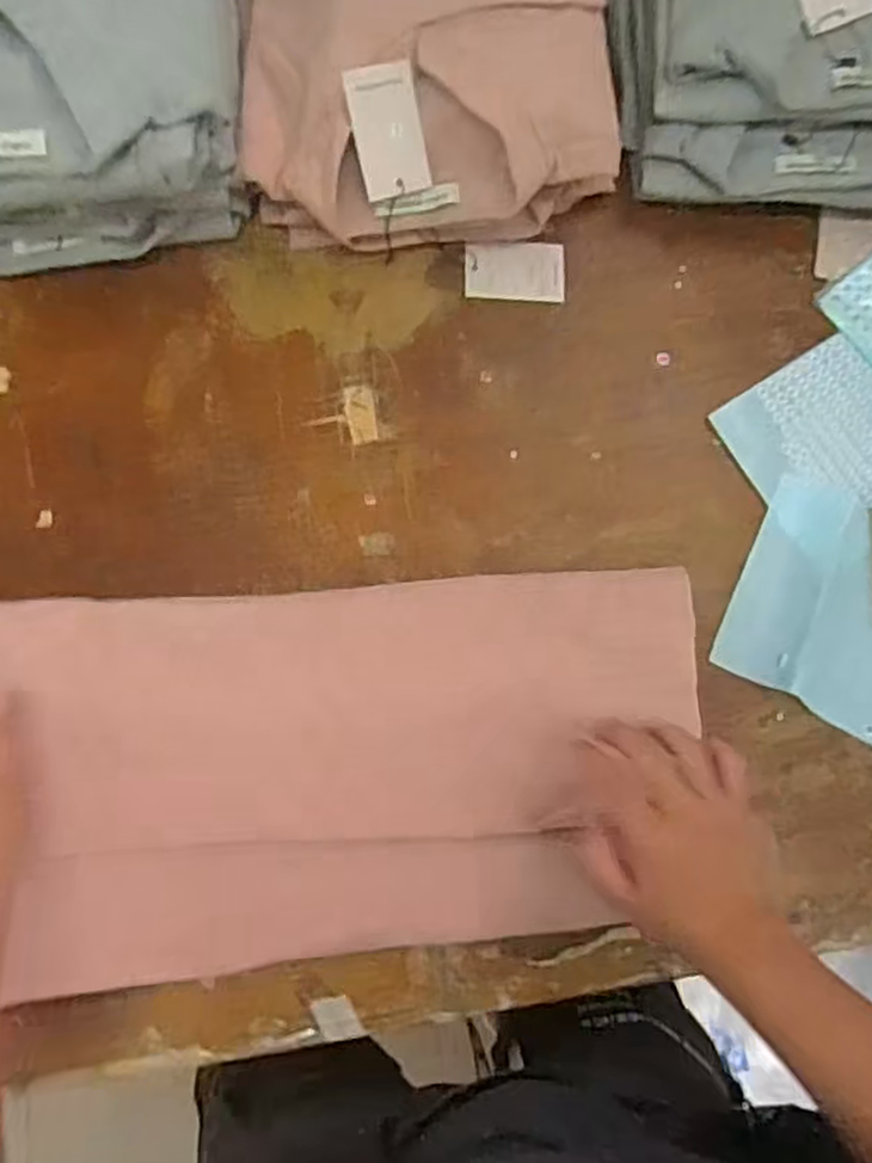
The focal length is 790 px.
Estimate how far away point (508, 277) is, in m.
0.626
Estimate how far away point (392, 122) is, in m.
0.545
